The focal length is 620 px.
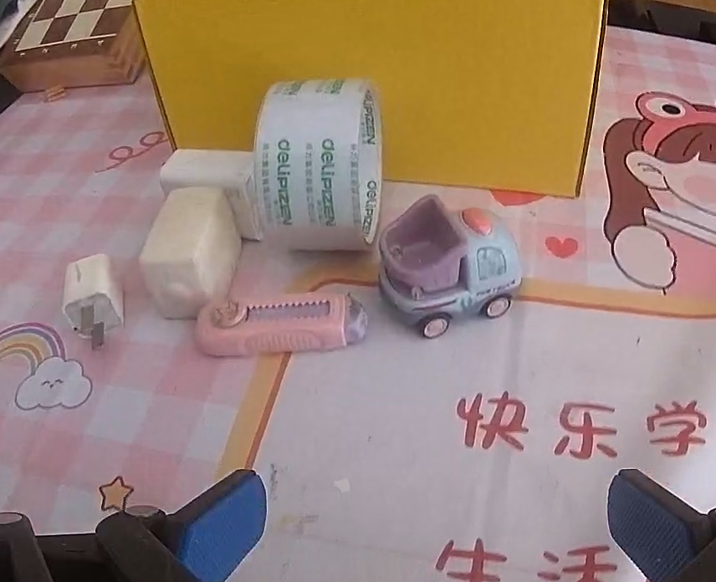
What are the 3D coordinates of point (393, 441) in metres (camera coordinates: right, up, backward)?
(0.013, -0.058, -0.237)

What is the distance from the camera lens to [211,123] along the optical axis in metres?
0.346

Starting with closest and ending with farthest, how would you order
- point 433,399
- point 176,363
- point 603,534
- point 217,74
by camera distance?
point 603,534 → point 433,399 → point 176,363 → point 217,74

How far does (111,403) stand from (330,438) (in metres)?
0.104

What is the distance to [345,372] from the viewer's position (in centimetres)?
26.2

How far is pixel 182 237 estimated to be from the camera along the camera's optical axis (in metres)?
0.273

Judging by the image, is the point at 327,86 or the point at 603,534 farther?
the point at 327,86

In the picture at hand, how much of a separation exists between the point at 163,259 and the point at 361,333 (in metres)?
0.093

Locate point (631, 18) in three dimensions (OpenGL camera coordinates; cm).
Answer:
(26.4, 27.9, -54.1)

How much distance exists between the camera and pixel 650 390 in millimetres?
238

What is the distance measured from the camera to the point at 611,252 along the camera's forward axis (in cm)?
29.6

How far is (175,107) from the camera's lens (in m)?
0.343

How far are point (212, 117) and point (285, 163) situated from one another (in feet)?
0.362

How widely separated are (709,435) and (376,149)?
0.216 m

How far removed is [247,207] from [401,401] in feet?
0.415

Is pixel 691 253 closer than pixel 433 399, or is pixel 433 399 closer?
pixel 433 399

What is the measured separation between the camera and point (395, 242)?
0.855 feet

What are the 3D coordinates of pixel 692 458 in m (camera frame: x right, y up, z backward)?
(0.130, -0.065, -0.212)

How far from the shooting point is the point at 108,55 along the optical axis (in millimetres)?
452

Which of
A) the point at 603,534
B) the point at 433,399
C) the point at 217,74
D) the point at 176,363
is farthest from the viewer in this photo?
the point at 217,74

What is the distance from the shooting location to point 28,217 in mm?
375

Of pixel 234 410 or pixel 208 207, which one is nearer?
pixel 234 410

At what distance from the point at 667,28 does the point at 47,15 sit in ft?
1.996
